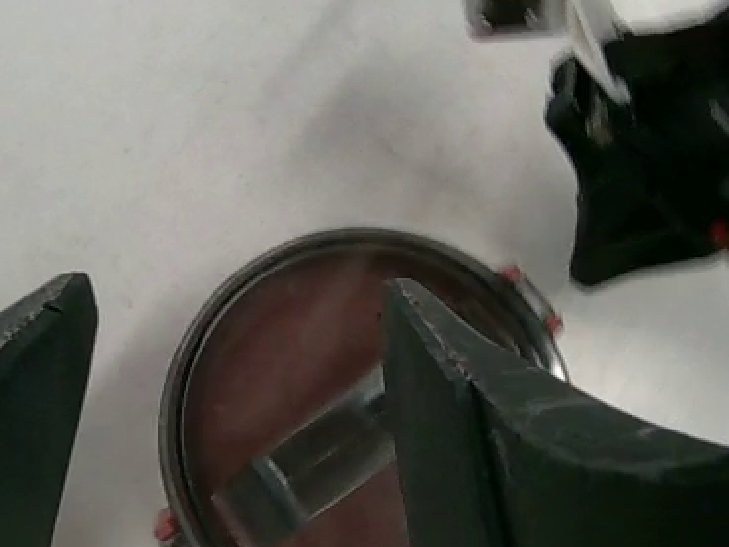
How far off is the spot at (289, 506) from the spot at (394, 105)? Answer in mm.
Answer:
roughly 289 mm
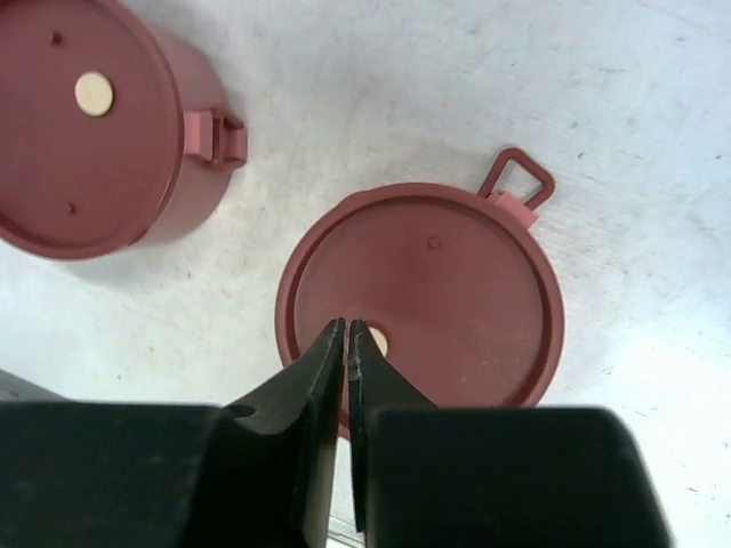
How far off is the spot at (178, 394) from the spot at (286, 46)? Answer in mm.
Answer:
roughly 254 mm
